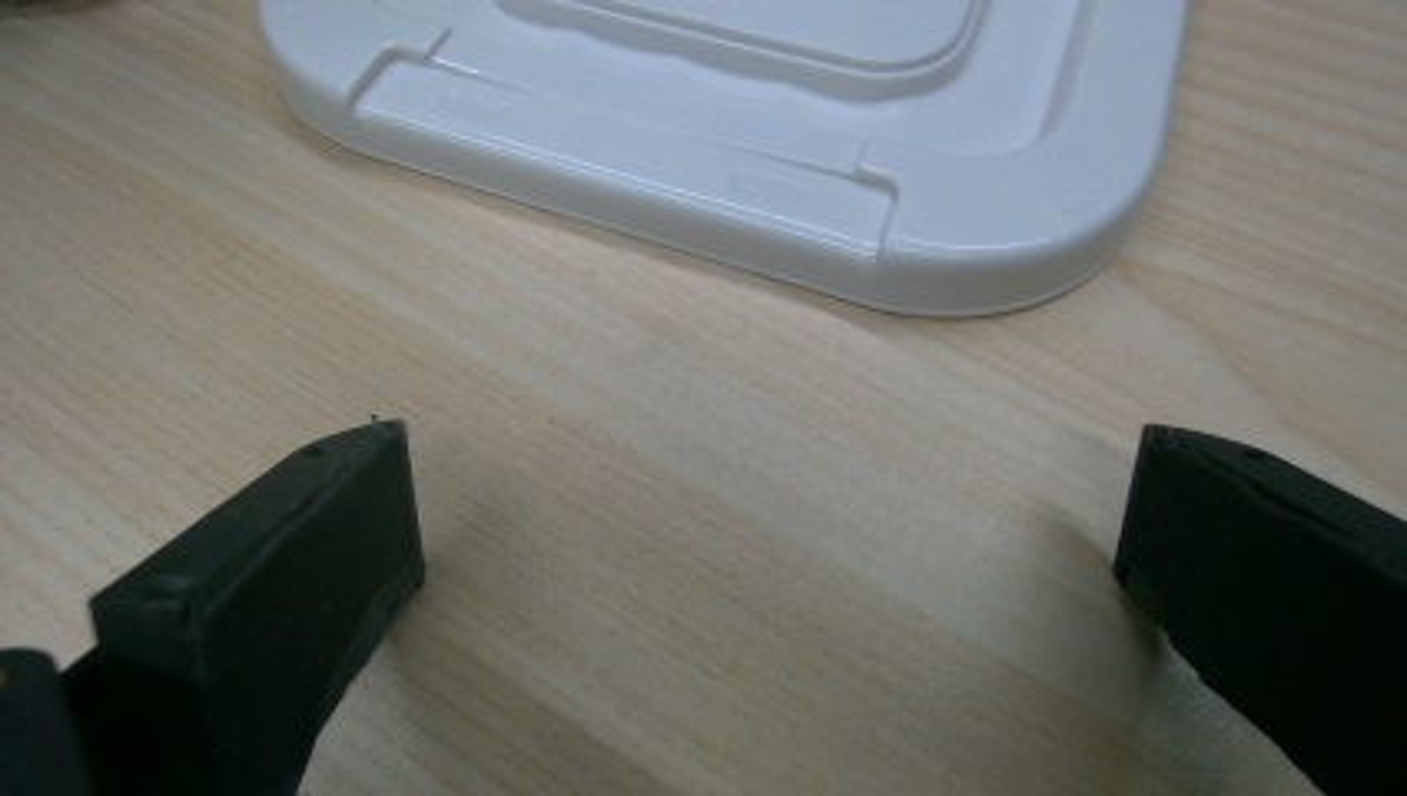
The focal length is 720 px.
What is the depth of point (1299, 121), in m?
0.135
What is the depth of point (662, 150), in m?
0.118
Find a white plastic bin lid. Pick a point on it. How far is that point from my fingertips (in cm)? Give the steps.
Where the fingertips would meet: pixel (759, 439), depth ~ 11.2 cm
White plastic bin lid: pixel (890, 150), depth ~ 11.4 cm
Ahead = object depth - fingertip depth = 11.4 - 11.2 = 0.2 cm
Right of the fingertips ~ 2.1 cm
Down from the fingertips ~ -4.6 cm
Total distance = sqrt(ahead**2 + right**2 + down**2) = sqrt(0.2**2 + 2.1**2 + (-4.6)**2) = 5.1 cm
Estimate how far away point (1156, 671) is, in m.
0.090
